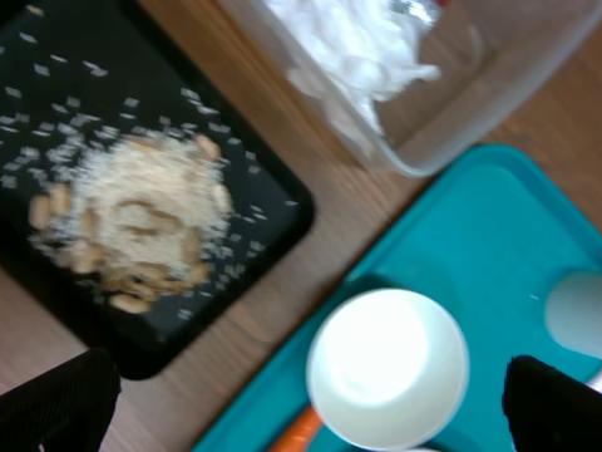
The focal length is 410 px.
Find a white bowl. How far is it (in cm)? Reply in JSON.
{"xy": [388, 374], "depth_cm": 34.1}
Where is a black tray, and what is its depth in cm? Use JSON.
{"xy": [100, 32], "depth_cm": 30.3}
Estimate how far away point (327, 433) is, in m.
0.340
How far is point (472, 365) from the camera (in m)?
0.356
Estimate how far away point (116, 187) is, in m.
0.303
